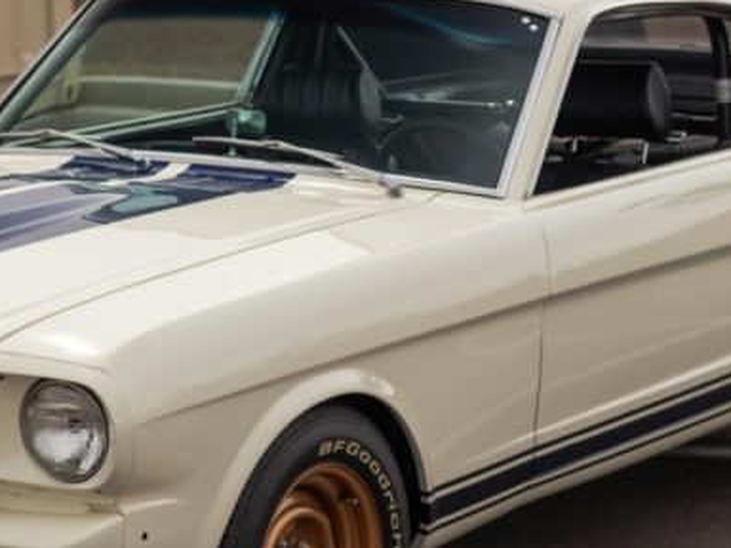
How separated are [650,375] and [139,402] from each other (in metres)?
1.85

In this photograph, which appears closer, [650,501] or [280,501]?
[280,501]

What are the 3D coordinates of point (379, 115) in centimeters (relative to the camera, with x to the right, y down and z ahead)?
(3, -36, 604)

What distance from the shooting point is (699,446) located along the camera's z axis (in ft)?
24.7

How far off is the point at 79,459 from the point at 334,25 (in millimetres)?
1882

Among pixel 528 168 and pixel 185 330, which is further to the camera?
pixel 528 168

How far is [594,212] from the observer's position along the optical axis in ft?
19.3

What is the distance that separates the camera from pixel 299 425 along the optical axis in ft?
16.4

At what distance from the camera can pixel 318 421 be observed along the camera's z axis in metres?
5.05

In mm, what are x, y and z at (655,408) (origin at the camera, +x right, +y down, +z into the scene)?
(673, 312, 6135)

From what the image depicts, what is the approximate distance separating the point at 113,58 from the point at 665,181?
4.61 ft

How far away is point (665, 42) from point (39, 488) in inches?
136

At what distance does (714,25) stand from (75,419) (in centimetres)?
288

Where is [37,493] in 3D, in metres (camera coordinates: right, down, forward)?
(-0.58, 0.39, 4.65)

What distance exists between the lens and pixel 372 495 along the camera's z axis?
206 inches

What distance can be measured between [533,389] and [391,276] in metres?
0.57

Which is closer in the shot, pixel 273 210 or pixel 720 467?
pixel 273 210

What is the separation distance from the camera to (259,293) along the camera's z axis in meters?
4.94

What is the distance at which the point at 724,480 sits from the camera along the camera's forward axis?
289 inches

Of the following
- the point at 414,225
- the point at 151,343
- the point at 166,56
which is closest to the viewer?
the point at 151,343

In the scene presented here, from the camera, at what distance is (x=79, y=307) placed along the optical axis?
4.75 metres

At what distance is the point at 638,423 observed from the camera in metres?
6.08

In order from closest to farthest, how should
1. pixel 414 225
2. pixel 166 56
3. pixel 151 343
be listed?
pixel 151 343 < pixel 414 225 < pixel 166 56
